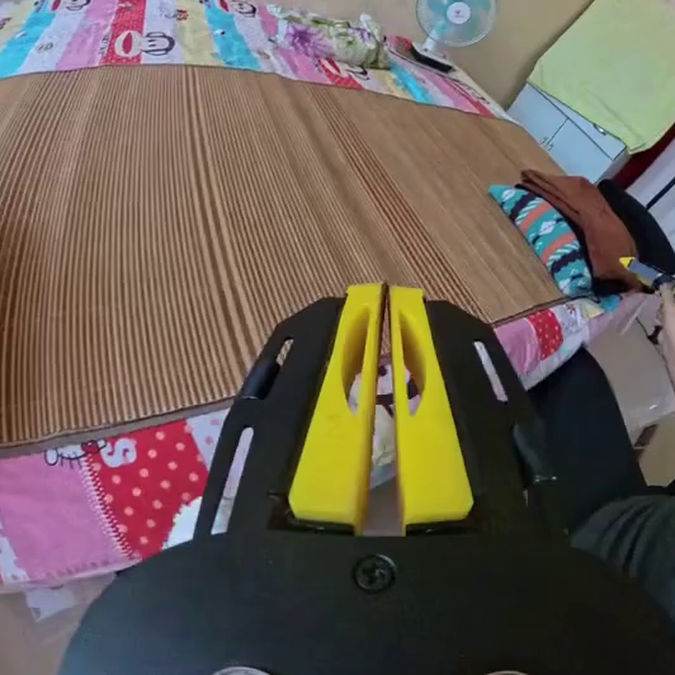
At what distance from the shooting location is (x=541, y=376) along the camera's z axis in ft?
2.18

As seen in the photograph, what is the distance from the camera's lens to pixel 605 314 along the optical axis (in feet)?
2.65

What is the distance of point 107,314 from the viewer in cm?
40.8

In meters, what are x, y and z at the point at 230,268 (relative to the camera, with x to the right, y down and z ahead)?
(-0.157, -0.097, 0.505)

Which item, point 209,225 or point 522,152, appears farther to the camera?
point 522,152

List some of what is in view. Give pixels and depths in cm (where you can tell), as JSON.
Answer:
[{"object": "brown pants", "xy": [589, 213], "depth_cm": 77.3}, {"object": "bed", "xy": [69, 511]}, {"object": "bamboo mat", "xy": [196, 220], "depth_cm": 52.5}]

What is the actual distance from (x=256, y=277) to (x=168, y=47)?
35.11 inches

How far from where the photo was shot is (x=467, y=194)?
34.02 inches

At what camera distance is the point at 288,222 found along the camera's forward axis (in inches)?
23.40

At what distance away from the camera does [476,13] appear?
116.0 centimetres

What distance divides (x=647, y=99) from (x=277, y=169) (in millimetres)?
2420

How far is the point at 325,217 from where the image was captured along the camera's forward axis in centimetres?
63.3

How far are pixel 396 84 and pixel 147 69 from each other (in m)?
0.90

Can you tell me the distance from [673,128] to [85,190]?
3049 millimetres

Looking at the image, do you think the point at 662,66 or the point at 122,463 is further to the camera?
the point at 662,66

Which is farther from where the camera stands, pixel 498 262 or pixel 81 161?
pixel 498 262

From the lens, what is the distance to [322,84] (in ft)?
3.07

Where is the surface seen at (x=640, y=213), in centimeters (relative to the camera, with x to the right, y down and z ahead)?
(100.5, -39.4, 86.8)
